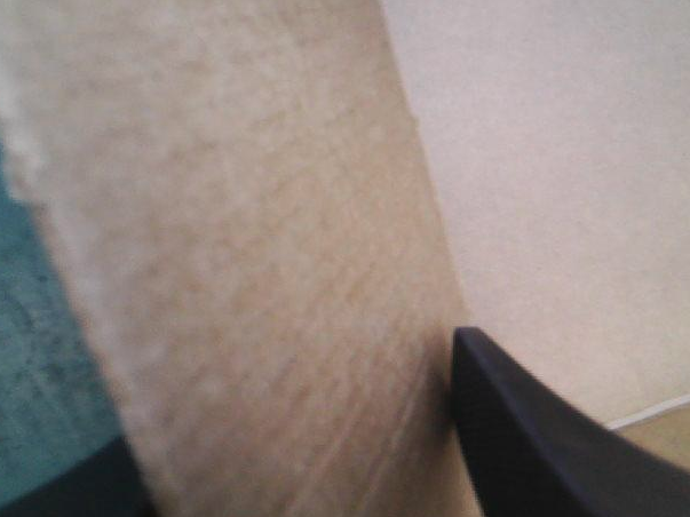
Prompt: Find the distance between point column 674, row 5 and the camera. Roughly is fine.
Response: 16 cm

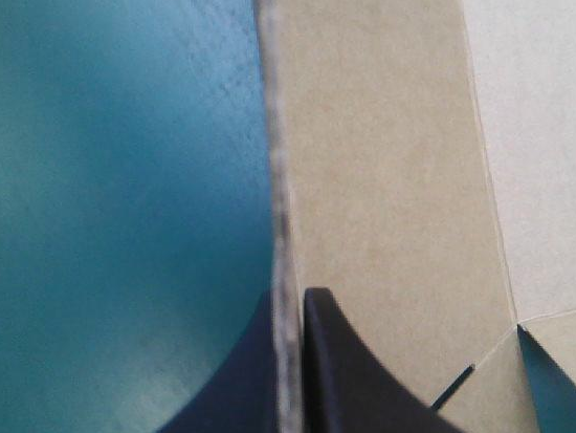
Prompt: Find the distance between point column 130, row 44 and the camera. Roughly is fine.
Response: 33 cm

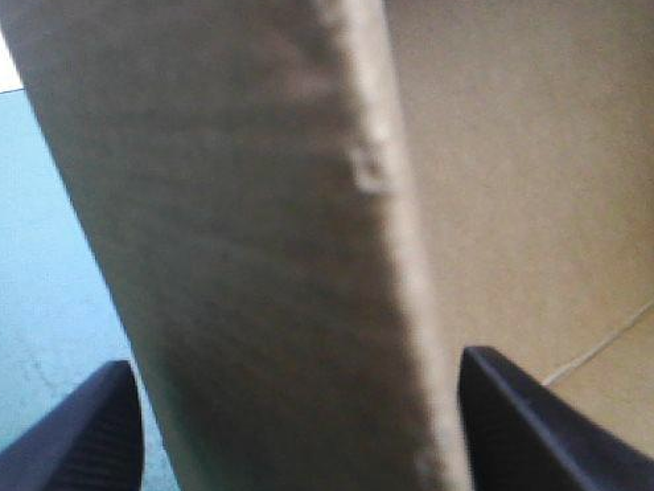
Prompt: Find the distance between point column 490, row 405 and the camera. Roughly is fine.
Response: 10 cm

